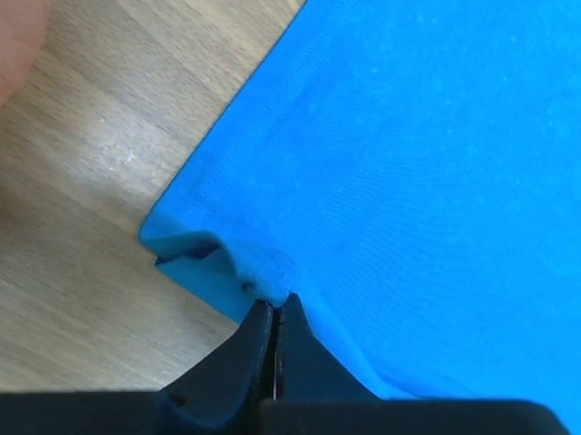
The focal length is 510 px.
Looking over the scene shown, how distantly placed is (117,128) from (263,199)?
67 millimetres

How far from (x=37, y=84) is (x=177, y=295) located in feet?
0.321

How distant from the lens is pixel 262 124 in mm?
226

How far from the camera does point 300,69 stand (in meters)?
0.232

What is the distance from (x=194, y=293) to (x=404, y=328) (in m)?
0.110

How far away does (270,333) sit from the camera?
0.114 metres

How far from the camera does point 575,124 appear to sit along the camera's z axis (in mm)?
294

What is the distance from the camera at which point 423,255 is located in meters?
0.260

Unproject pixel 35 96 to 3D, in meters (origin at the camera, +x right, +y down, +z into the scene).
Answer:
(-0.095, -0.045, 0.194)

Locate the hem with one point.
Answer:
(206,256)

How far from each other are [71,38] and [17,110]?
0.112 feet

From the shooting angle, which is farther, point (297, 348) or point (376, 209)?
point (376, 209)

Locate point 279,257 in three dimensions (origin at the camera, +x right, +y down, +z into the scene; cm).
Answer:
(-0.5, 1.8, 22.9)

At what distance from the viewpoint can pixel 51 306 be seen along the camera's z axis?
0.199 meters

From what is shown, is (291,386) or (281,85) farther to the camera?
(281,85)

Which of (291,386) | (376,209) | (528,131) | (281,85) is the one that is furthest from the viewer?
(528,131)

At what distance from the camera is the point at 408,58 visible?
0.826 feet

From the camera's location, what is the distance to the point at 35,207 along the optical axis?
19.6 centimetres
